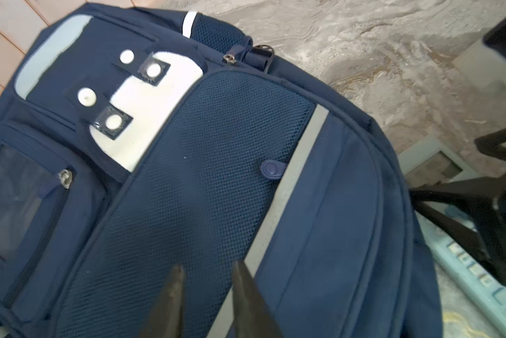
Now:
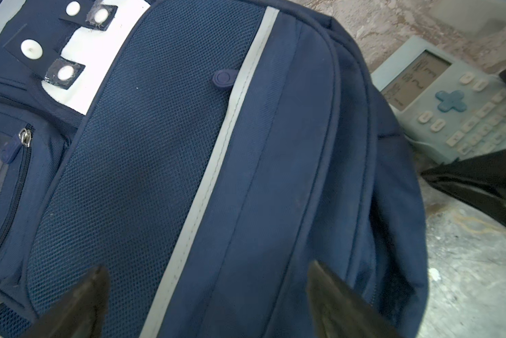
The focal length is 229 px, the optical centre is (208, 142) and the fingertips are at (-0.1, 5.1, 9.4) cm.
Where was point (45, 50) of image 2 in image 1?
[98, 98]
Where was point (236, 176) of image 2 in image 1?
[275, 273]
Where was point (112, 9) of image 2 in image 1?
[165, 66]
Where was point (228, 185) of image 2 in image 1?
[266, 279]
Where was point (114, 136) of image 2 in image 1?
[157, 203]
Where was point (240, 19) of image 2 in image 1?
[291, 110]
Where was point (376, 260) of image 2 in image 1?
out of view
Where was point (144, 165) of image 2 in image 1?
[184, 239]
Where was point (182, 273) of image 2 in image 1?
out of view
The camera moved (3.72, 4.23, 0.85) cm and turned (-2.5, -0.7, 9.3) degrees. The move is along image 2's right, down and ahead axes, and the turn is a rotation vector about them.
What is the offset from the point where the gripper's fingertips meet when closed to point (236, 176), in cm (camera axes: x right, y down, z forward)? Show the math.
Same point in image 1: (275, 273)
Lens distortion: small, but non-square pixels can throw off triangulation
Estimated depth ≈ 13.3 cm
Right of the camera ≈ 1.7 cm
Down from the camera ≈ 1.8 cm
Offset = (right, down, depth) − fingertips = (1.7, 1.8, 13.3) − (-0.1, 5.1, 9.4) = (1.8, -3.3, 3.9) cm
Is that point where the fingertips would close? no
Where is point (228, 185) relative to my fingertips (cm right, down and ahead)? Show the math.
Same point in image 1: (266, 279)
Lens distortion: small, but non-square pixels can throw off triangulation
Estimated depth ≈ 13.2 cm
Right of the camera ≈ 1.2 cm
Down from the camera ≈ 2.3 cm
Offset = (right, down, depth) − fingertips = (1.2, 2.3, 13.2) − (-0.1, 5.1, 9.4) = (1.3, -2.8, 3.8) cm
Is that point where the fingertips would close? no
